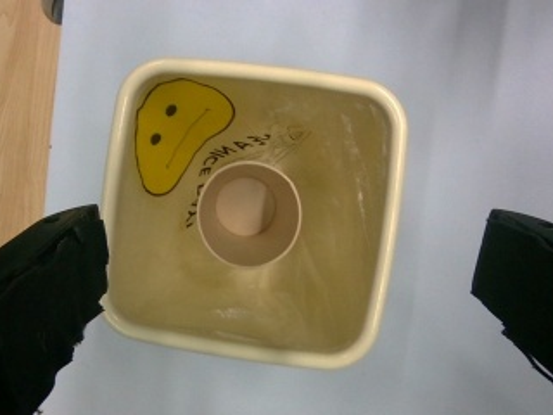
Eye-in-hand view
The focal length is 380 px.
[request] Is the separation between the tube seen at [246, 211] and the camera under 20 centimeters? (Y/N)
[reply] N
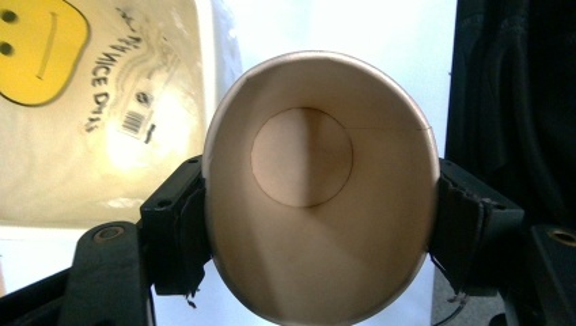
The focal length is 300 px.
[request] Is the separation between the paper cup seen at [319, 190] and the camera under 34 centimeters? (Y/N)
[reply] Y
